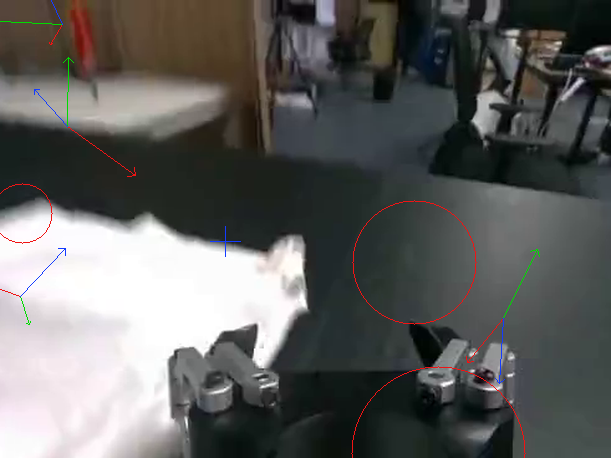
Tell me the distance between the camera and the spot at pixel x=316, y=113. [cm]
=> 440.1 centimetres.
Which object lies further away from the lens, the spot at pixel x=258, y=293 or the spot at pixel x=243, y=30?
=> The spot at pixel x=243, y=30.
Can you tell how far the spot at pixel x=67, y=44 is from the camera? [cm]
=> 175.2 centimetres.
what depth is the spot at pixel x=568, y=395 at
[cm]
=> 23.7 centimetres.
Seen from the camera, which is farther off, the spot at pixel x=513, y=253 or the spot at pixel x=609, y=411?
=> The spot at pixel x=513, y=253.
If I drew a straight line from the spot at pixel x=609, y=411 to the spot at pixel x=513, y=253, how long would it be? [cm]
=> 17.7 centimetres.
